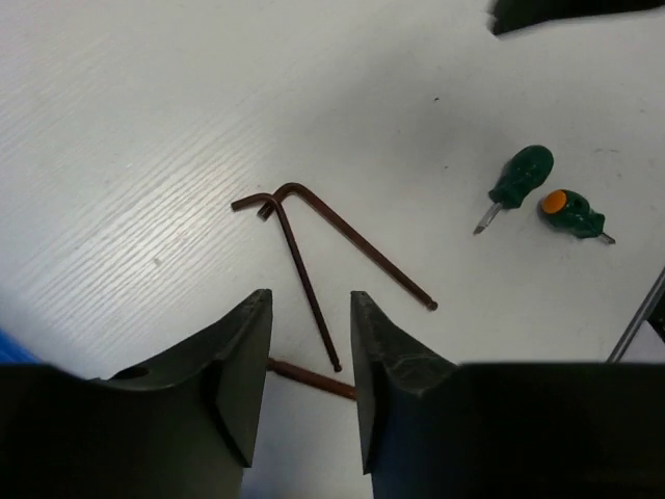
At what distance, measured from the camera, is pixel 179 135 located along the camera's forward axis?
11.40 inches

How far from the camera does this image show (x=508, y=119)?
381mm

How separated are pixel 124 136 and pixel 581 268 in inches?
16.33

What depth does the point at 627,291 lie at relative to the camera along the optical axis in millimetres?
409

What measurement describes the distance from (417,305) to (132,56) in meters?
0.282

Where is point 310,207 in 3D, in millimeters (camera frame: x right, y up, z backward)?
(-11, 35, -314)

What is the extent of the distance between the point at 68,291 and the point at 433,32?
36.0 centimetres

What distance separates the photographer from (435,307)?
1.094 ft

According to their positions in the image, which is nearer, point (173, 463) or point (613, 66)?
point (173, 463)

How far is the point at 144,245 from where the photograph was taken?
0.906 ft

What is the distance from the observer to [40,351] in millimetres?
252

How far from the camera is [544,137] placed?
39.3 centimetres

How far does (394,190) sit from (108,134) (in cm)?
21.6

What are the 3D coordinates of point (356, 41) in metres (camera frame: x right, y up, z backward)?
(0.027, 0.178, -0.340)

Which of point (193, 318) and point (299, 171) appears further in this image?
point (299, 171)

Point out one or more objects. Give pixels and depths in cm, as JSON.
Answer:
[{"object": "dark hex keys", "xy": [294, 247], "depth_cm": 30.2}]

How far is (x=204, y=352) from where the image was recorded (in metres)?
0.087
